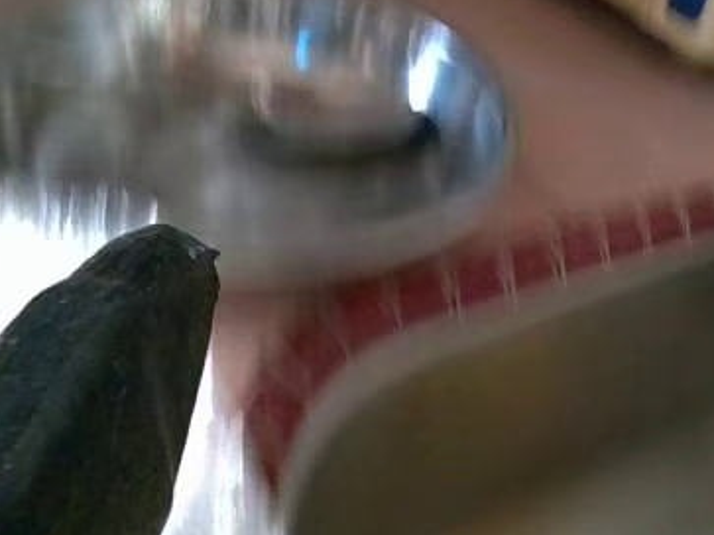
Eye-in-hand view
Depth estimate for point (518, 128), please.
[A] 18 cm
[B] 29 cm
[B] 29 cm

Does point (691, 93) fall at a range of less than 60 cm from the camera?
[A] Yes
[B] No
[A] Yes

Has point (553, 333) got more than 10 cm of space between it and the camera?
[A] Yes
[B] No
[A] Yes

